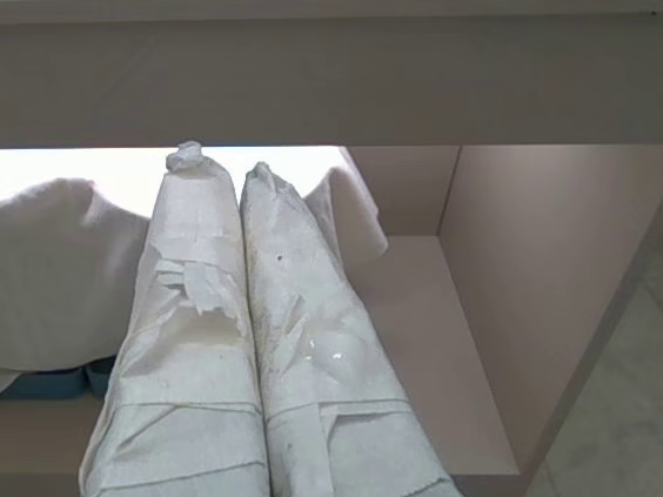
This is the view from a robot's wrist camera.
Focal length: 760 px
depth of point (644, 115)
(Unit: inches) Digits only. 20.1
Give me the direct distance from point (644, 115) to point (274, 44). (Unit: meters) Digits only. 0.237
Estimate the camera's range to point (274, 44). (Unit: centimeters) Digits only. 42.6
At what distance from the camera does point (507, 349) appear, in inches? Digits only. 32.3
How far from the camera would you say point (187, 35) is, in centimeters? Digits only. 41.2
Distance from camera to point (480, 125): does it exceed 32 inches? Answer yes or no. no
